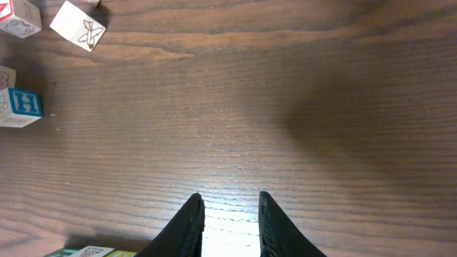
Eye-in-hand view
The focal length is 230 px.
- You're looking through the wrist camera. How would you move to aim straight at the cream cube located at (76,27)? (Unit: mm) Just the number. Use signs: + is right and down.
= -141, -67
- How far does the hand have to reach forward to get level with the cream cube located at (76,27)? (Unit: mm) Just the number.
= 161
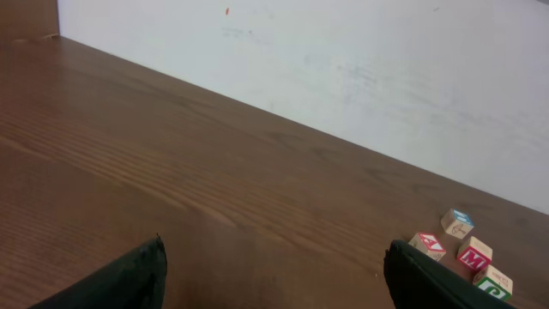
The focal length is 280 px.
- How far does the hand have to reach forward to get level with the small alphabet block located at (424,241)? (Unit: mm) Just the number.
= 201
